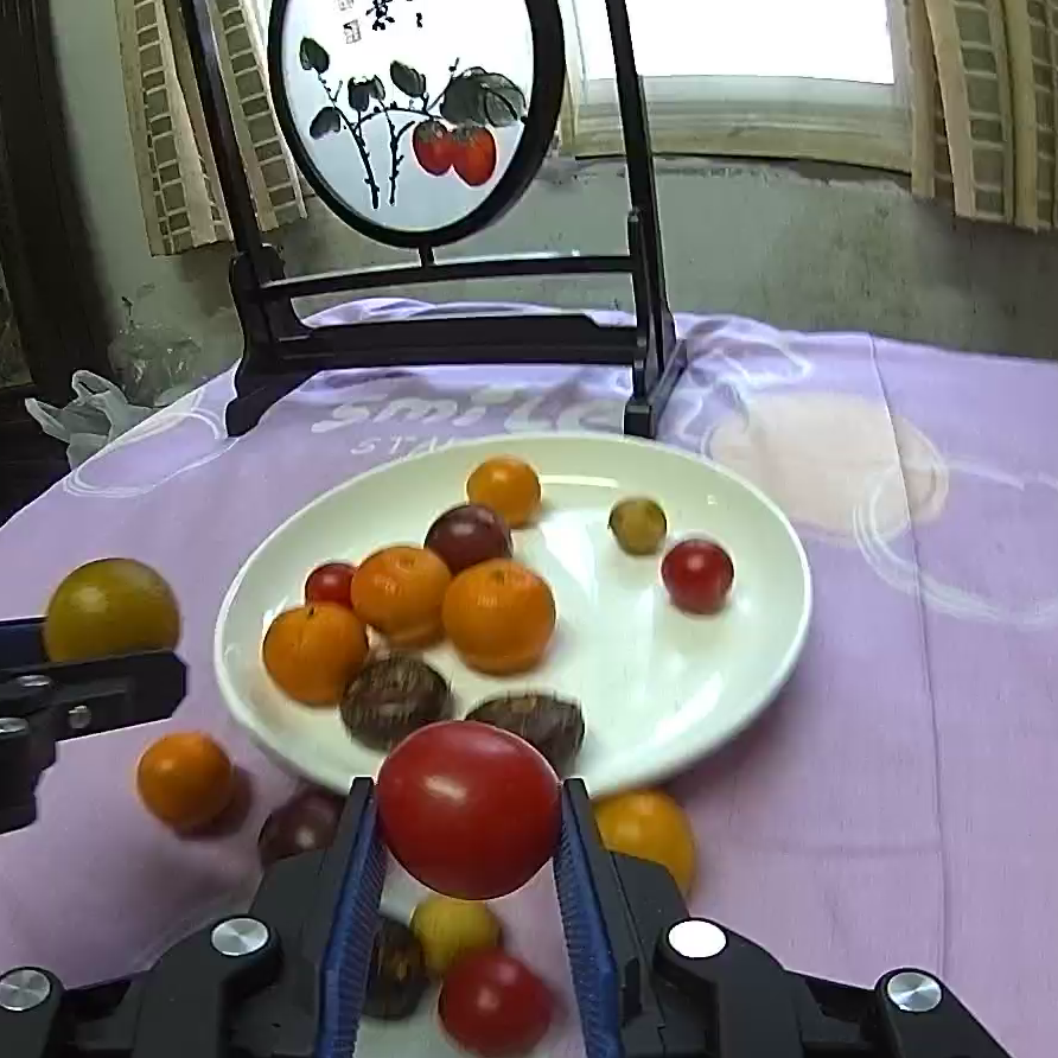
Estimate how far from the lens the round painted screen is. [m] 0.408 m
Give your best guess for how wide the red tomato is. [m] 0.028 m
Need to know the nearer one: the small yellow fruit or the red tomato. the red tomato
